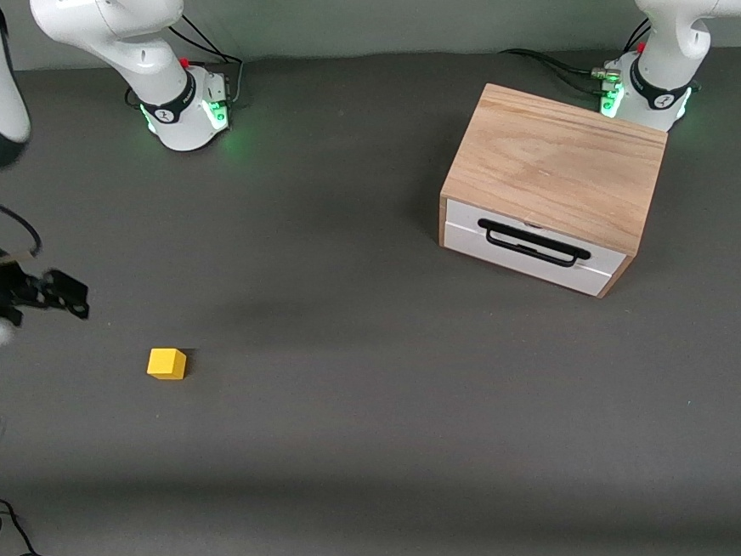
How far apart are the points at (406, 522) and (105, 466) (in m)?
0.56
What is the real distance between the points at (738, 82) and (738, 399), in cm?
74.2
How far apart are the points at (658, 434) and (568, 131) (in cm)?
56.8
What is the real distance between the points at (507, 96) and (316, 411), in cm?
68.6
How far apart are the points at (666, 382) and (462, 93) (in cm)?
76.6
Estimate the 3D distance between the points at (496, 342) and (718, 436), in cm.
42.6
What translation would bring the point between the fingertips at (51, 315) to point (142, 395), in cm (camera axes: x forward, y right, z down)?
33.1, -3.4, 15.9
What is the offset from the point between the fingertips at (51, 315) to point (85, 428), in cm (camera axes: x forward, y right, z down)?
31.4, -13.4, 21.8
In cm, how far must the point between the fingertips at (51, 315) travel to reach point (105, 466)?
40.8
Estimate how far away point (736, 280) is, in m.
1.10
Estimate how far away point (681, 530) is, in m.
0.94
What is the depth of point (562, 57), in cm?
130.6
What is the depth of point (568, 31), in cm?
129.5
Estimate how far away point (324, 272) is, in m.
1.15
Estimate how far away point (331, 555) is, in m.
0.96
